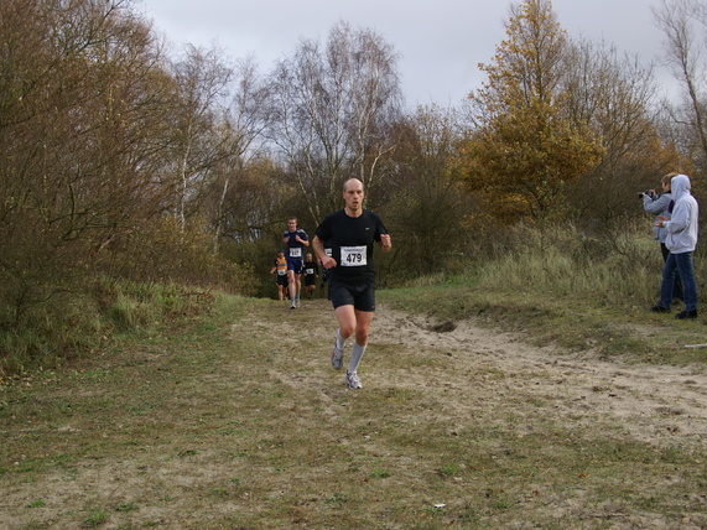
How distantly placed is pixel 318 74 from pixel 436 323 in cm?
2398

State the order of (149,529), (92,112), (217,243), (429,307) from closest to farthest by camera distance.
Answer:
(149,529)
(92,112)
(429,307)
(217,243)

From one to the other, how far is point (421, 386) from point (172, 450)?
9.69 feet

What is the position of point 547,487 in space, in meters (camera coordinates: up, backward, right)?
(-1.33, -4.07, 1.16)

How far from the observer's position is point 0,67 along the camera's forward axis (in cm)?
946

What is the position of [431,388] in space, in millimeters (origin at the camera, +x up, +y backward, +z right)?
(-1311, -7226, 830)

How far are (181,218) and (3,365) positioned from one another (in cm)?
1200

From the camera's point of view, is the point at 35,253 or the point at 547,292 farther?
the point at 547,292

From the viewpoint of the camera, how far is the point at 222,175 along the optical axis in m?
34.1

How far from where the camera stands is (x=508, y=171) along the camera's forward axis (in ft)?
75.7

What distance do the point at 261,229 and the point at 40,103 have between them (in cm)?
2563

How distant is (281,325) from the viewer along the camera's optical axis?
41.7 feet

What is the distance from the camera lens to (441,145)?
101 ft

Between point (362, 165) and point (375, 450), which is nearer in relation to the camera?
point (375, 450)

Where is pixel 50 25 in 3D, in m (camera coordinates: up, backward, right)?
(3.90, -11.04, -4.93)

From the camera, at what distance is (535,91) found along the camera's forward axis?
27.2 meters

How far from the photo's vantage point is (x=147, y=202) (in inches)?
525

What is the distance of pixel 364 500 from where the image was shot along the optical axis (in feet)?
13.2

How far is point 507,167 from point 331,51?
1510 centimetres

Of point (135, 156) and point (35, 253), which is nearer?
point (35, 253)

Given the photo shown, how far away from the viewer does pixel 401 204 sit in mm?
28607

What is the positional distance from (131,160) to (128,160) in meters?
0.16

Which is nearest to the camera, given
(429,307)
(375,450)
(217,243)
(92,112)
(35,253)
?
(375,450)
